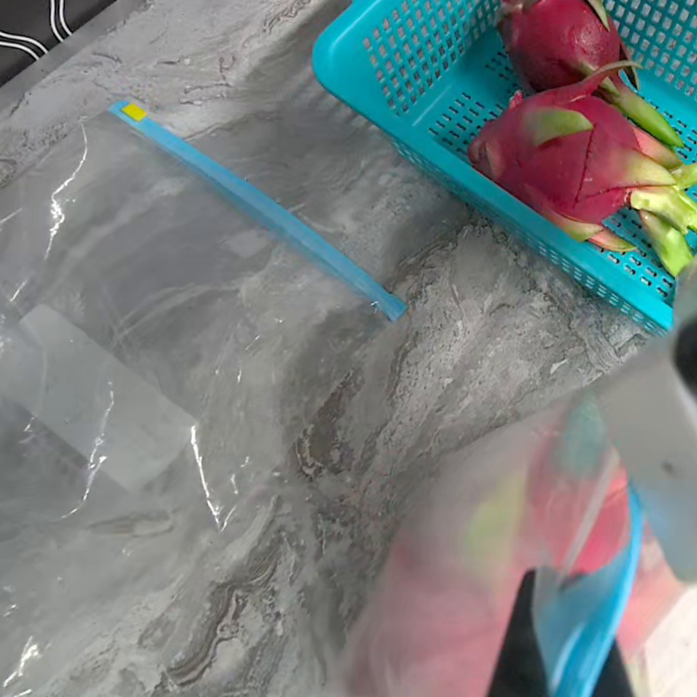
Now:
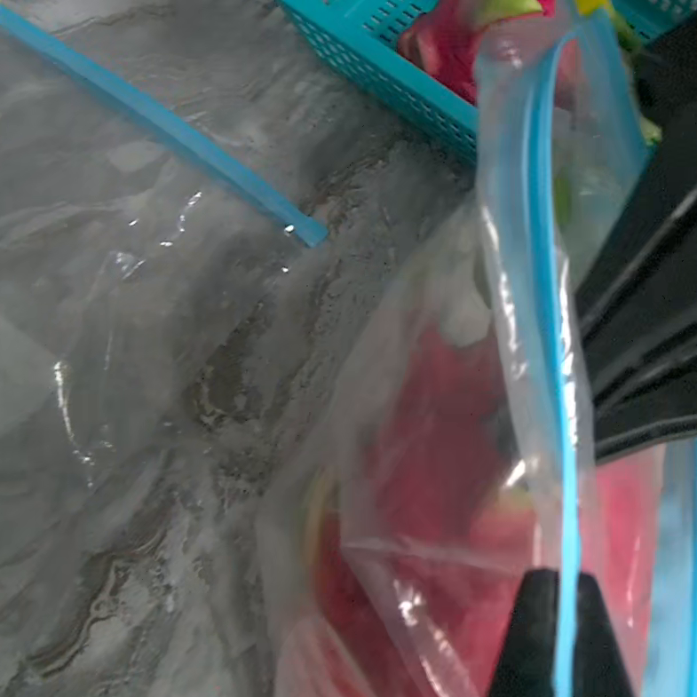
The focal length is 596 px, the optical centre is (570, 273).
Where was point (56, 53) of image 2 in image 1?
[189, 157]
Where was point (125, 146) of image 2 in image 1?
[242, 234]
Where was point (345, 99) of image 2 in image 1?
[421, 189]
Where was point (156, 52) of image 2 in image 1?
[266, 153]
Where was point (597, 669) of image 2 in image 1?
on the gripper
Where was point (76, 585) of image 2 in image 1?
[206, 610]
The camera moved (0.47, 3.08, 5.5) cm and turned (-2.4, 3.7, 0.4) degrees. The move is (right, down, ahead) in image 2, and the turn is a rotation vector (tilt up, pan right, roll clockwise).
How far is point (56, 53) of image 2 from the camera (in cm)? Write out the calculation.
Same point in image 1: (189, 157)
Lens distortion: small, but non-square pixels can throw off triangulation
Depth ≈ 38.4 cm
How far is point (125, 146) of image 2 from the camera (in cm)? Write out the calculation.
Same point in image 1: (242, 234)
Lens distortion: small, but non-square pixels can throw off triangulation
Depth ≈ 37.4 cm
